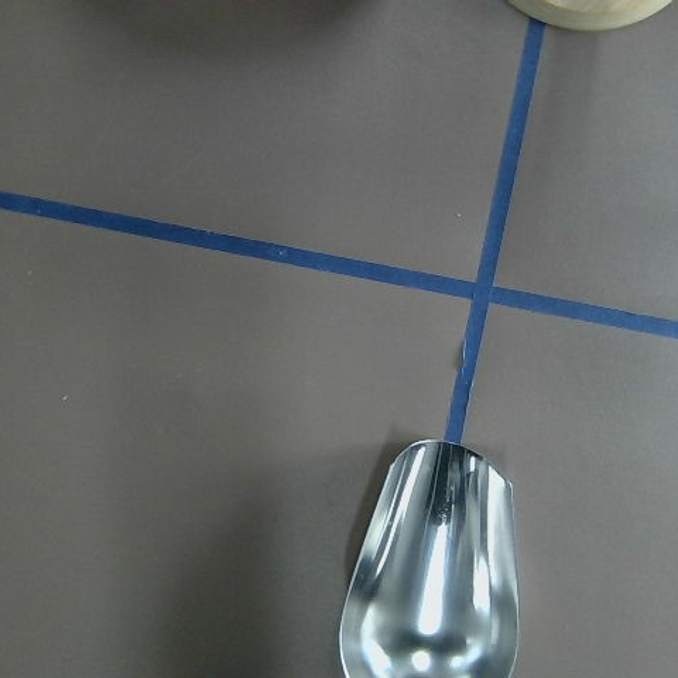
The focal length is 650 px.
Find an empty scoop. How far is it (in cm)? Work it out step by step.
Position in the image: (437, 567)
Opposite edges: (358, 559), (516, 559)
Size in pixels = 516 - 358 = 158 px
True size ≈ 8.9 cm
Depth = focal length × true size / size in pixels = 650 × 8.9 / 158 = 36.6 cm
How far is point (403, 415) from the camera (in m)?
0.38
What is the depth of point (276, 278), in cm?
37.3
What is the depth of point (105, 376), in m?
0.37
